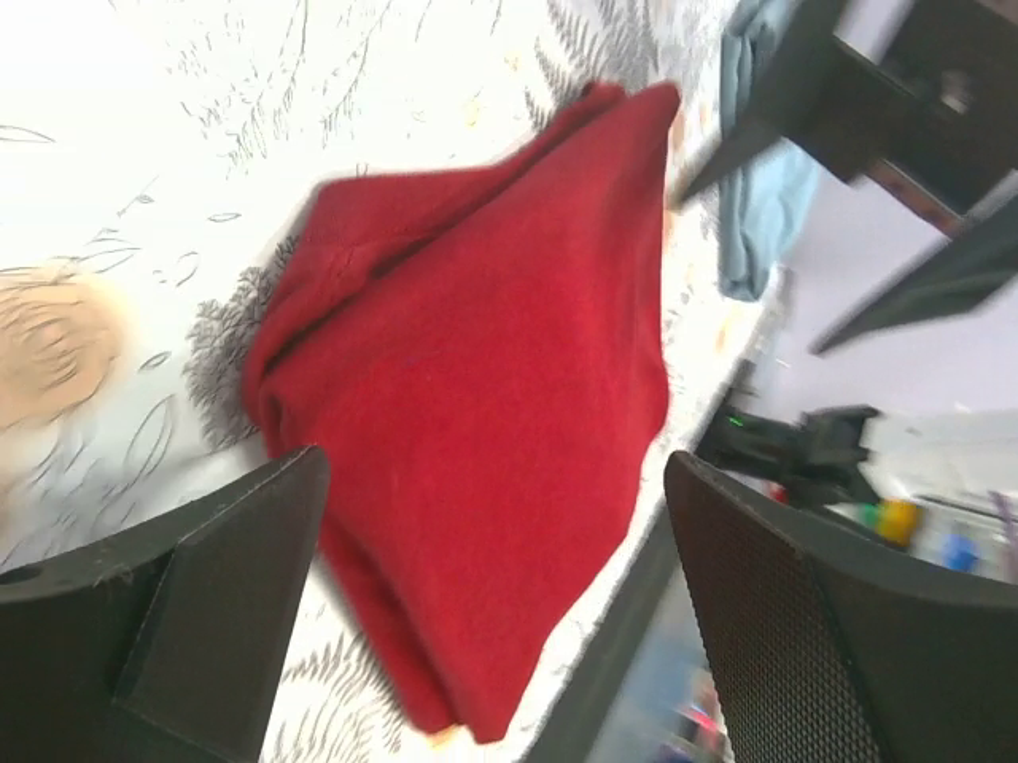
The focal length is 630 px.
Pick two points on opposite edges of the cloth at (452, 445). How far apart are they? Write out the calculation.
Physical size ≈ 21.4 cm
Opposite edges: (442, 729), (463, 171)
Apparent size = sqrt((463 - 442)^2 + (729 - 171)^2) = 558 px
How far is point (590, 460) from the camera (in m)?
0.28
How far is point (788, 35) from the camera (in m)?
0.25
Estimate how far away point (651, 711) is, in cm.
63.3
